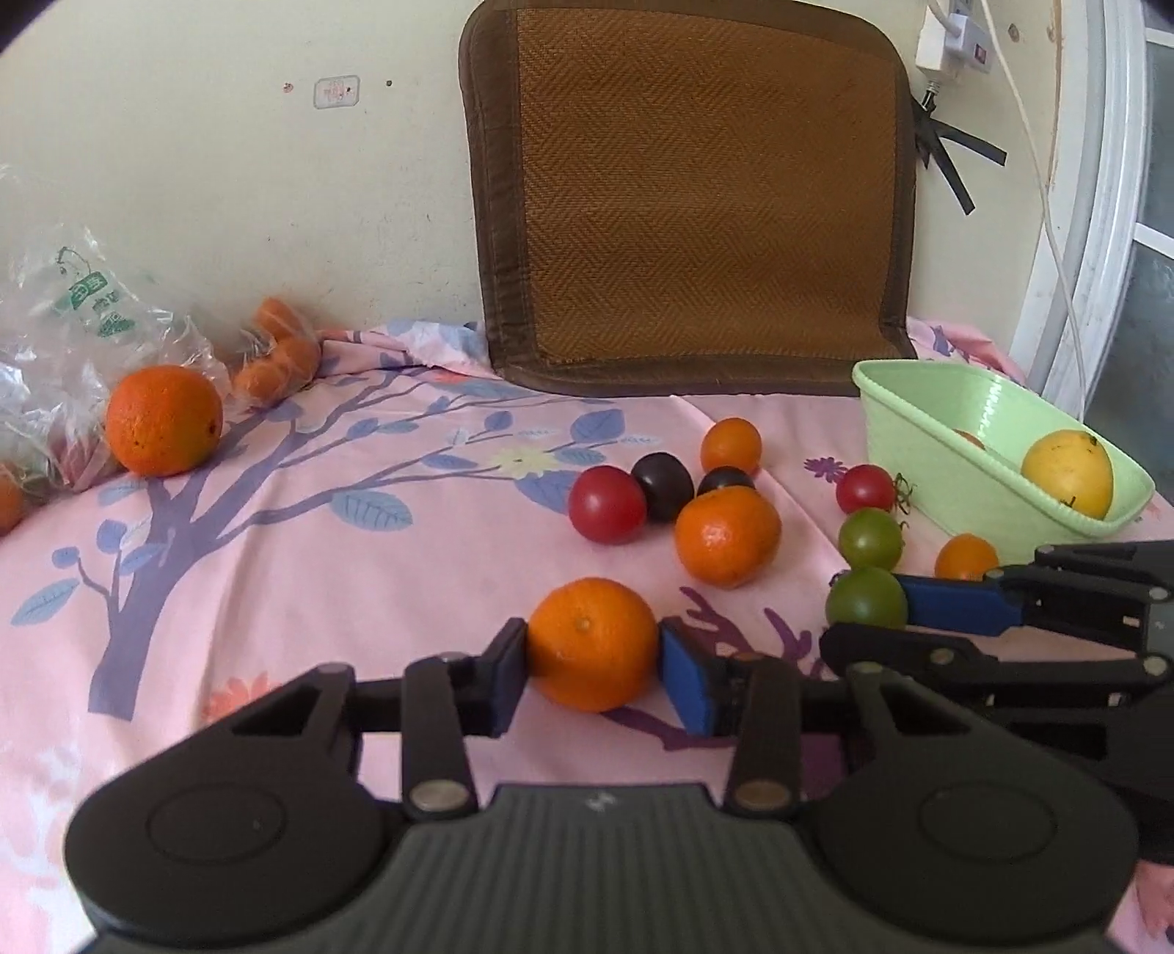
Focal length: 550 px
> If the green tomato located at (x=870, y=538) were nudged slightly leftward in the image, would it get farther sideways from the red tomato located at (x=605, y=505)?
no
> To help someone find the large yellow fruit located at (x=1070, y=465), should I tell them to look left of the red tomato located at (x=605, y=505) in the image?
no
